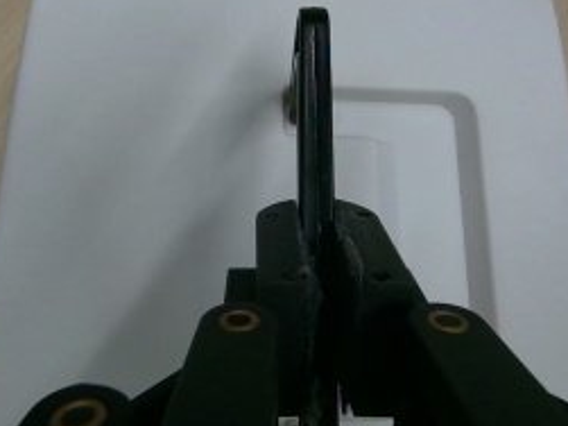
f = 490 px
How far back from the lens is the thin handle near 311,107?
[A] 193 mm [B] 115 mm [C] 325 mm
[B] 115 mm

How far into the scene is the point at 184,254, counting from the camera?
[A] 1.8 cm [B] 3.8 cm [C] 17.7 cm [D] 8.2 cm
[C] 17.7 cm

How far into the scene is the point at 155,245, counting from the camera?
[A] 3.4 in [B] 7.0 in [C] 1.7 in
[B] 7.0 in

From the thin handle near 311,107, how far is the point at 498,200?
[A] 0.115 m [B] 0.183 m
[A] 0.115 m

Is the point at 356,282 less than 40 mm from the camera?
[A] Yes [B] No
[B] No

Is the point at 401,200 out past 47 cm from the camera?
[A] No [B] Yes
[A] No

